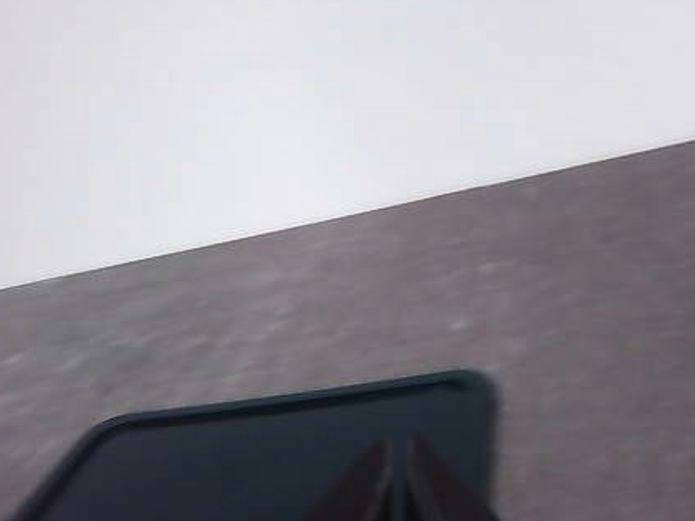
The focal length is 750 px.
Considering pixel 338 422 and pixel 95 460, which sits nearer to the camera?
pixel 338 422

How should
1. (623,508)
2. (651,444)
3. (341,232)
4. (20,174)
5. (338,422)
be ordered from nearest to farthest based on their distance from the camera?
(623,508), (651,444), (338,422), (341,232), (20,174)

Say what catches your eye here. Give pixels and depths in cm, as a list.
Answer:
- black tray (234, 520): 36.4 cm

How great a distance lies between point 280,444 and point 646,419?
192mm

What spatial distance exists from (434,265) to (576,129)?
0.219m

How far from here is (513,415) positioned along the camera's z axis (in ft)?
1.260

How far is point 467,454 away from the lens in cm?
35.6

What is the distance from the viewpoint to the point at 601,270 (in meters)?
0.502

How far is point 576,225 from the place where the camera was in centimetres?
58.2

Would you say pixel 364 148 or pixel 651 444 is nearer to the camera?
pixel 651 444

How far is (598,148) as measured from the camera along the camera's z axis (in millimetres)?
700

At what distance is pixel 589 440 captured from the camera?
35.0cm

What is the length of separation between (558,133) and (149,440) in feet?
1.511

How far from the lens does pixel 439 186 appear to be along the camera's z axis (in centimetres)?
74.3

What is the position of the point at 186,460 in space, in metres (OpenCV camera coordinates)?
(-0.091, 0.113, 0.426)

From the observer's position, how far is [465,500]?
95mm

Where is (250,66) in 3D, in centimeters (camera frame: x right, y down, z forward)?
(-9.2, -18.4, 72.6)

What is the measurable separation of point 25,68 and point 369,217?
1.207 feet
